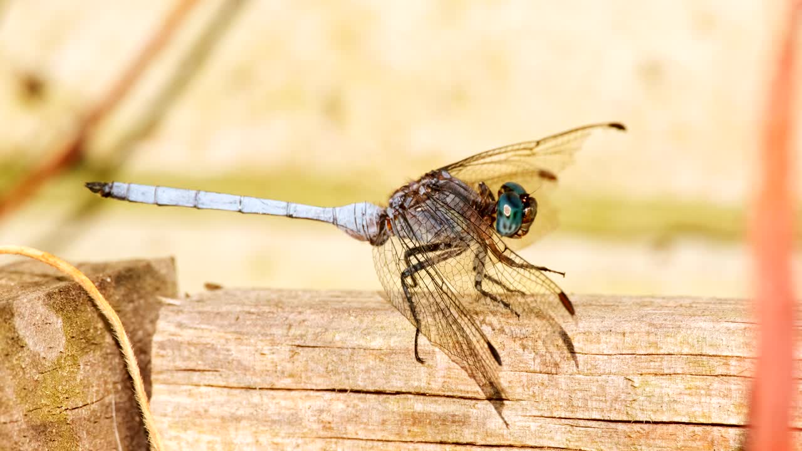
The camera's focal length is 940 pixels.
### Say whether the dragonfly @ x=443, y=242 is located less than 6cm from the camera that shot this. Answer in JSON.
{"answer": false}

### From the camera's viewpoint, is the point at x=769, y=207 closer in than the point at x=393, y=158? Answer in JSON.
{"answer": true}

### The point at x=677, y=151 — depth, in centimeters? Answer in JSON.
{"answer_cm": 12.3}

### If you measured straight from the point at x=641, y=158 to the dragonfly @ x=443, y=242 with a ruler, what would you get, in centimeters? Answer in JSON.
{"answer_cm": 4.6}

